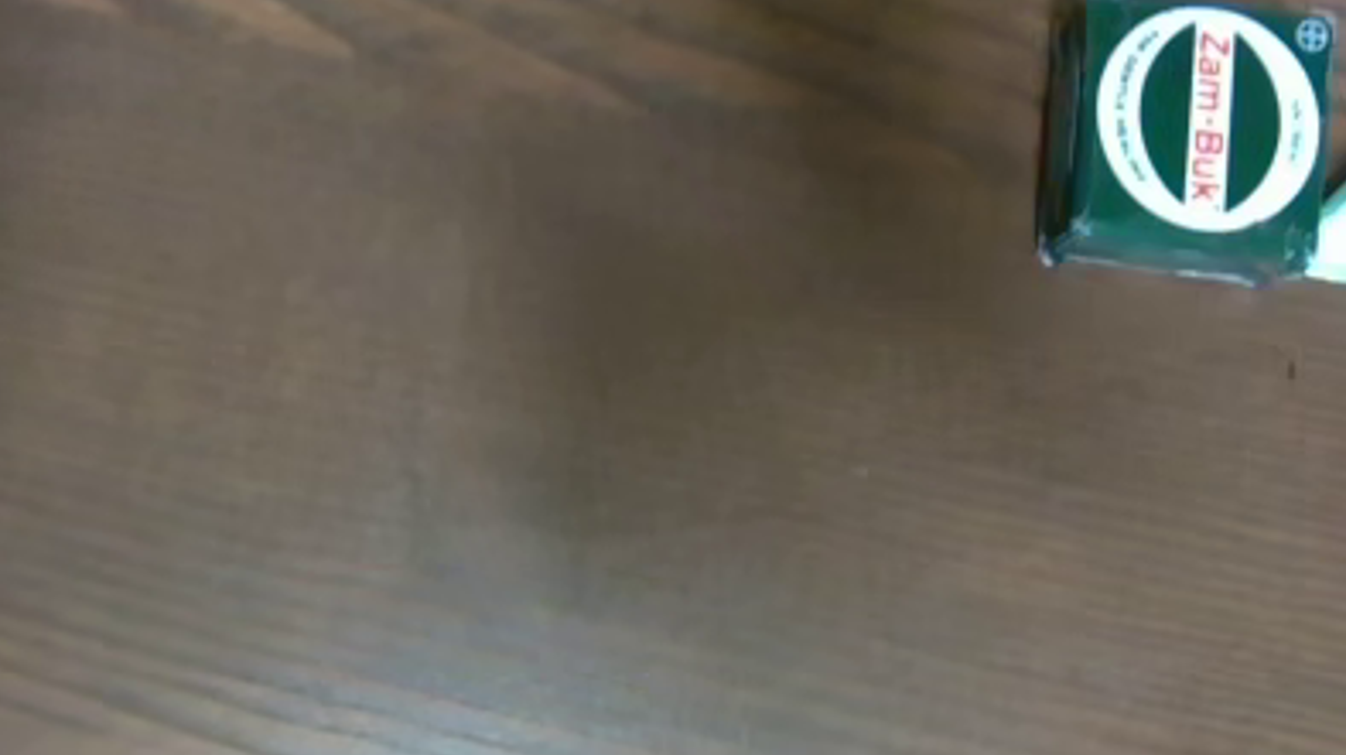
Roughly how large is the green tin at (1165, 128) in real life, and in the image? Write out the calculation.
Physical size: about 6.4 cm
Edges: (1050, 117), (1322, 145)
Size in pixels = sqrt((1322 - 1050)^2 + (145 - 117)^2) = 273 px
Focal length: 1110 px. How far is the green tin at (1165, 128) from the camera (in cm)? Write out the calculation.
Depth = focal length * physical size / size in pixels = 1110 * 6.4 / 273 = 26.0 cm
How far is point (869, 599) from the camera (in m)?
0.281
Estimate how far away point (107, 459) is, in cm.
28.0
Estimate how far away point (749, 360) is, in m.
0.285
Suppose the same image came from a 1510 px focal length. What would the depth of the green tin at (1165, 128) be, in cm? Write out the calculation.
Depth = focal length * physical size / size in pixels = 1510 * 6.4 / 273 = 35.4 cm
